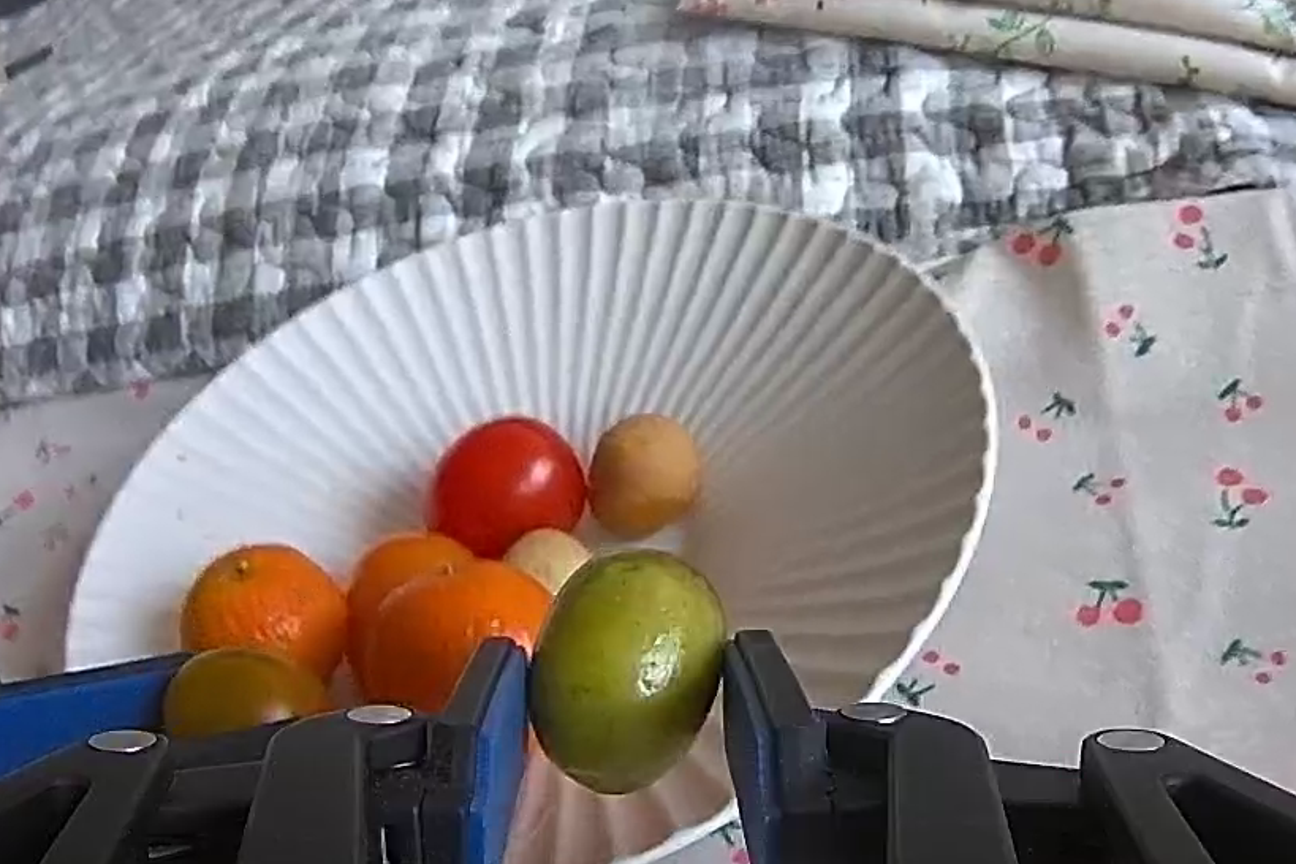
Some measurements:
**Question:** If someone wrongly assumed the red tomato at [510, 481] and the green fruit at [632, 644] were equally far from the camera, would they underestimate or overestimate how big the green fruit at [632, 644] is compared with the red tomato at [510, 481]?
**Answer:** overestimate

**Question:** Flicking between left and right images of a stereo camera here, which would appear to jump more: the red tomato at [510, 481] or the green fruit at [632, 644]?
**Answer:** the green fruit

